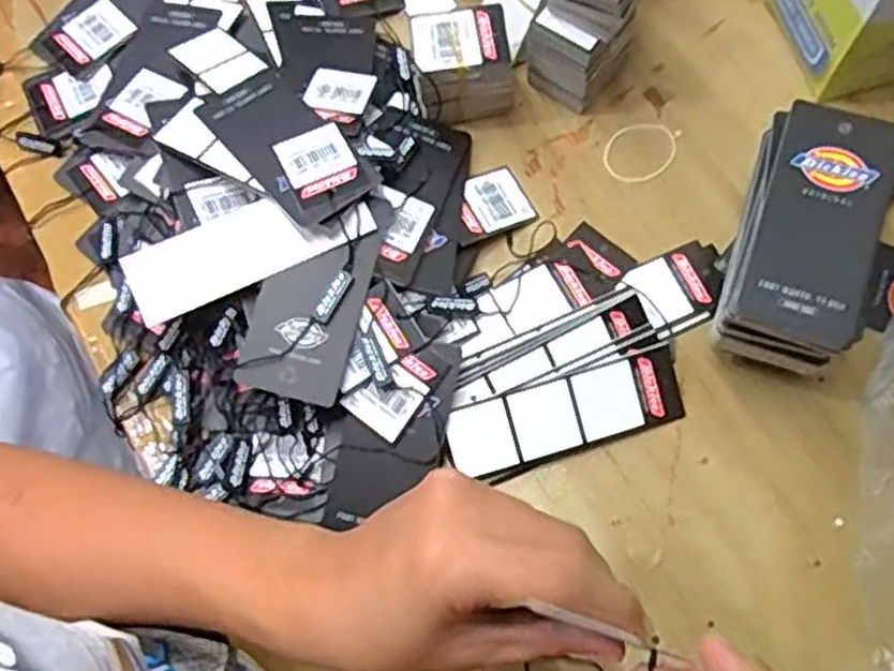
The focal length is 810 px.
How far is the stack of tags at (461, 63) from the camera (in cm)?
45.2
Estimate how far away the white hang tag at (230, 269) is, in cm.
40.3
